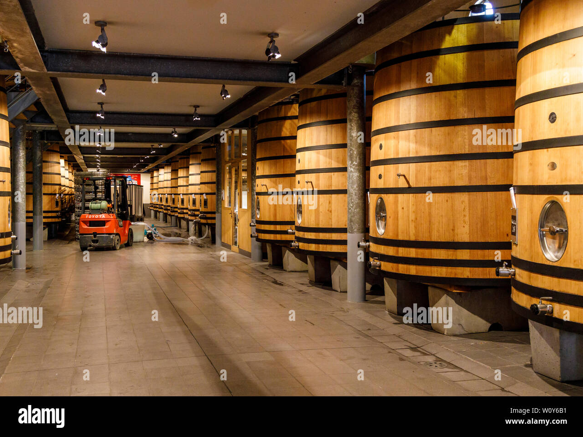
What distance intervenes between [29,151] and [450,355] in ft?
62.1

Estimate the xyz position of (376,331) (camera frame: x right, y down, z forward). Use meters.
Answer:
(1.04, 1.39, 6.36)

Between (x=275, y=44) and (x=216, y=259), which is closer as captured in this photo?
(x=275, y=44)

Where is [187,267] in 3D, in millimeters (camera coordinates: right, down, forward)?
(-2462, 1166, 12263)

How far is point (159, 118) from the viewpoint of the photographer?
13.8 metres

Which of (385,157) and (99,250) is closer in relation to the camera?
(385,157)

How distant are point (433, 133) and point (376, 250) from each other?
5.54 feet

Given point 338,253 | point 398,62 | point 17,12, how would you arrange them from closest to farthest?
1. point 17,12
2. point 398,62
3. point 338,253

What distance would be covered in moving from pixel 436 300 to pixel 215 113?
9516 mm

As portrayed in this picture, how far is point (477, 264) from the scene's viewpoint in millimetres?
5667

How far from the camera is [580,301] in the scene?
12.4 ft

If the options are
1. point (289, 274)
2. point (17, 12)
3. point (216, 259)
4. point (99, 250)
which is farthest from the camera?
point (99, 250)

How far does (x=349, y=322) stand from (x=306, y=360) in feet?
5.99

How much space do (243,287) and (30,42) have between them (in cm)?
519

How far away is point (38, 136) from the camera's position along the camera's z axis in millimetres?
16049

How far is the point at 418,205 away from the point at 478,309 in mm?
1398

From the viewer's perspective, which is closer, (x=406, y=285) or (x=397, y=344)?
(x=397, y=344)

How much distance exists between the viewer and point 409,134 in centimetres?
616

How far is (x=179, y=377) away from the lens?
460 cm

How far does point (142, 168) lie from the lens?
39.2 meters

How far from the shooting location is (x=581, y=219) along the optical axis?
3.77 meters

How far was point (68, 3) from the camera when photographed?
18.9ft

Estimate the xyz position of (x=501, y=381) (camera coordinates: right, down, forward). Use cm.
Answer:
(182, 142, 447)
